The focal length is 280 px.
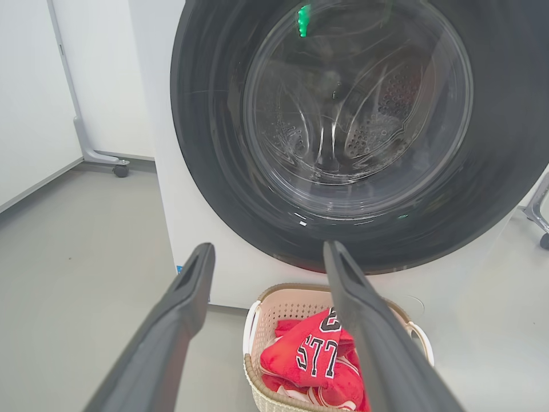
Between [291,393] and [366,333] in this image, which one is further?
[291,393]

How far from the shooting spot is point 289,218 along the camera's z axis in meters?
0.461

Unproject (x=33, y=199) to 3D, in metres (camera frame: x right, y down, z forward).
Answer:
(-0.834, -0.020, 0.927)

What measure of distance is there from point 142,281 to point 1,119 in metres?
0.566

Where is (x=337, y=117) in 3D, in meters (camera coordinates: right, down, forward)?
(0.098, -0.137, 0.437)

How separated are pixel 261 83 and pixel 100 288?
606mm

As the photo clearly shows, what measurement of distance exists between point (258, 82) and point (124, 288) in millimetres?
576

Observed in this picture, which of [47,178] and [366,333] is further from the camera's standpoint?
[47,178]

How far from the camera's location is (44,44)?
74.4 centimetres

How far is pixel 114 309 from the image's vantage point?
0.619 m

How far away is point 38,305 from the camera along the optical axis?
0.606 meters

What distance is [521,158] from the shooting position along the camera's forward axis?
1.121 feet

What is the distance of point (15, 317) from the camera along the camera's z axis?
573mm

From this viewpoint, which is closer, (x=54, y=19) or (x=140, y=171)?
(x=54, y=19)

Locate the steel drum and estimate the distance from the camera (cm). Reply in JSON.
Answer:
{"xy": [396, 103], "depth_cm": 40.4}

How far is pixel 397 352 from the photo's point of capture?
2.57 inches

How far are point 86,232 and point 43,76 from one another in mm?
473

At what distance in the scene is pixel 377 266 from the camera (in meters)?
0.460
